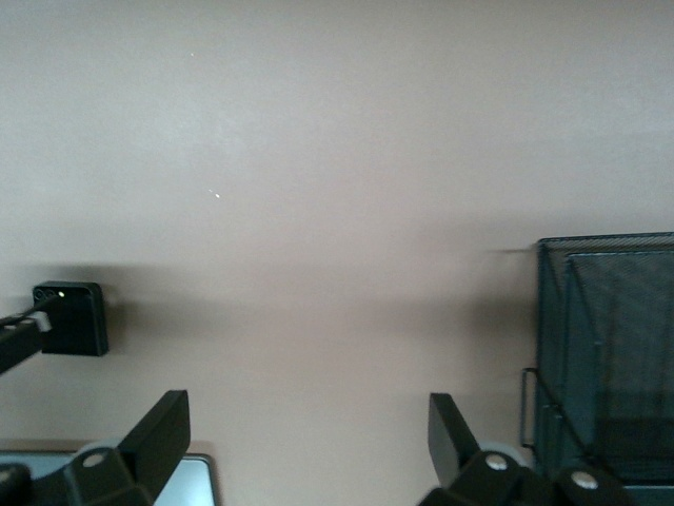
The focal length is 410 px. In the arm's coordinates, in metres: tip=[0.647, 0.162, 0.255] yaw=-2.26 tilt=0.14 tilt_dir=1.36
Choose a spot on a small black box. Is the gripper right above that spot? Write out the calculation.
Small black box: pixel (68, 315)
Where the gripper would land: (357, 268)
Offset right in the picture ~ -0.318 m
Offset up in the picture ~ -0.054 m
Picture right, in the arm's axes = (cos(yaw), sin(yaw)) = (cos(-2.26), sin(-2.26)) = (-0.636, -0.772)
Picture up, in the arm's axes = (-sin(yaw), cos(yaw)) = (0.772, -0.636)
Move = offset right * picture right + offset up * picture up = -0.318 * (-0.636, -0.772) + (-0.054) * (0.772, -0.636) = (0.161, 0.280) m
Goal = tip + move = (0.647, 0.162) + (0.161, 0.280) = (0.808, 0.442) m
Length of the move = sqrt(0.161**2 + 0.280**2) = 0.323 m
Lined up (within 0.02 m)? 0.323 >= 0.02, so no
